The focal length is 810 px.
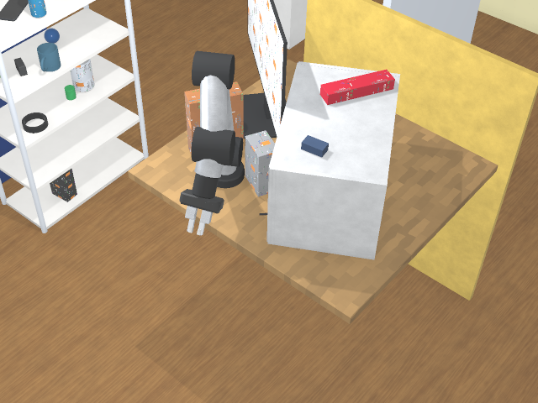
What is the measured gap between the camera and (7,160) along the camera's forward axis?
3228mm

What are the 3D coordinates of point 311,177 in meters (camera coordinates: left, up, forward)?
(-0.106, 0.060, 2.025)

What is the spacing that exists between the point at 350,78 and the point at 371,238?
1.482 ft

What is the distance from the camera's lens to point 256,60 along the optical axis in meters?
2.59

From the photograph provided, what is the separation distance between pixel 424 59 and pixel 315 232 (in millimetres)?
766

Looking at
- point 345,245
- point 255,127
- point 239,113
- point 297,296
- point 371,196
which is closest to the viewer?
point 371,196

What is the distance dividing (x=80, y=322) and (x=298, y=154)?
1.30 meters

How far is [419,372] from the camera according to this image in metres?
2.84

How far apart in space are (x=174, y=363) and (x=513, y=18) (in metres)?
2.74

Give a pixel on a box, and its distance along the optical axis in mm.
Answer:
[258, 160], 2258 mm

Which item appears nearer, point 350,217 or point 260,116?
point 350,217

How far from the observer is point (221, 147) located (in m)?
1.92

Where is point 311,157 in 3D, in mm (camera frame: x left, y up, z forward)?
(-108, 112, 2064)

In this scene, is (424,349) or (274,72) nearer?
(274,72)

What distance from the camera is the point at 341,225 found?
6.974ft

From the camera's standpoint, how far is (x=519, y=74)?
7.773ft

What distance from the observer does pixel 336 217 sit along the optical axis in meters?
2.11

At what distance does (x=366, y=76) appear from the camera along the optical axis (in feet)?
7.38
